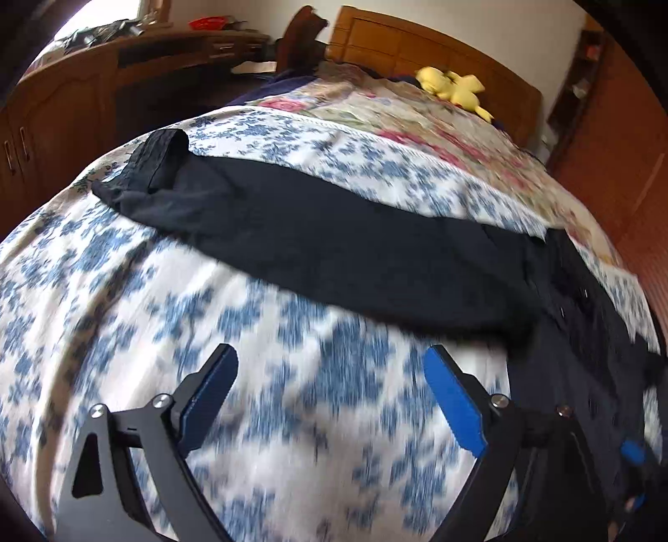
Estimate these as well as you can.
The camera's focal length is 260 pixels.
is the camera less than 10 cm away from the point at <149, 281>
Yes or no? -> no
The point at <279, 247> closer than 10 cm to the lens? Yes or no? -> no
I want to know how far the point at <265, 328> is from the camera. Report lengths in centimetres. A rough figure will do. -> Looks like 15 cm.
depth of the point at <391, 150>
Report lengths in centimetres. A rough figure will do. -> 40 cm, roughly.
Tell me which of the point at <368, 226> and the point at <165, 408> is more distant from the lens. -> The point at <368, 226>.
Tell me how far into the scene the point at <284, 101> sits, measured from the camera. Report lengths in centimetres. A rough figure will do. -> Somewhere near 50 cm.
